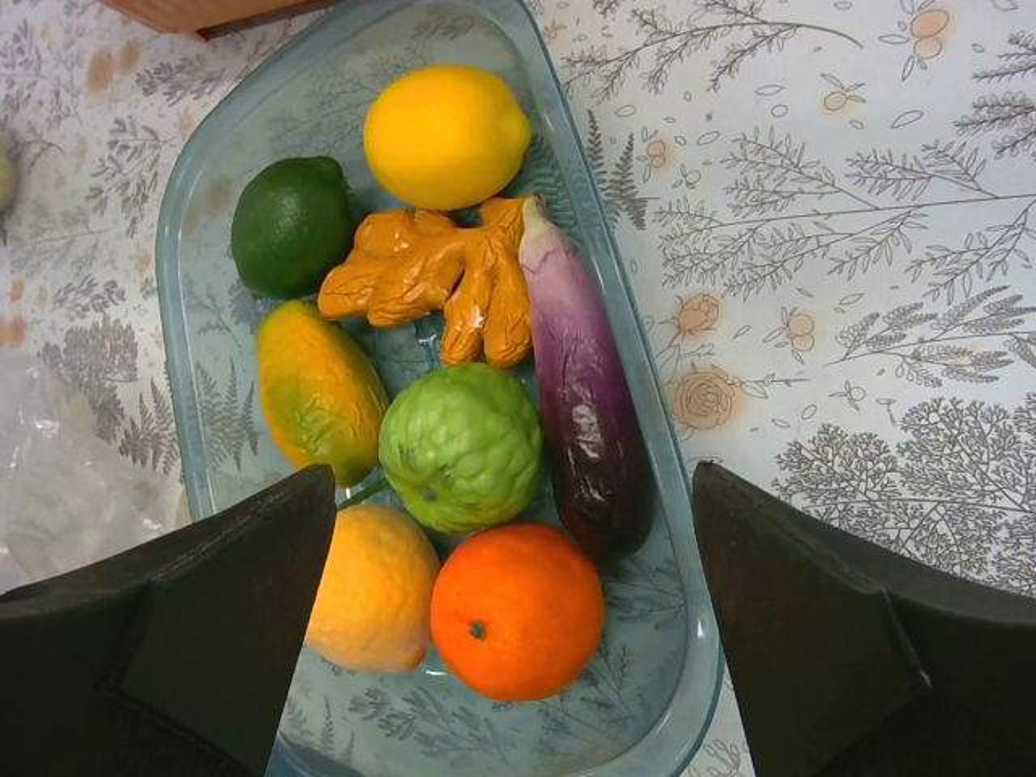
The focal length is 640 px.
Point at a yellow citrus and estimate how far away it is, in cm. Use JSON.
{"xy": [447, 130], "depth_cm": 28.9}
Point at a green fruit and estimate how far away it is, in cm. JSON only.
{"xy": [462, 436], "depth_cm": 25.4}
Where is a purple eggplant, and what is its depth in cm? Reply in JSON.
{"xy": [591, 433], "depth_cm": 26.4}
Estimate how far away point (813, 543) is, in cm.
9.4
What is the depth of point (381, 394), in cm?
33.7
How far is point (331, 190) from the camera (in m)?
0.339
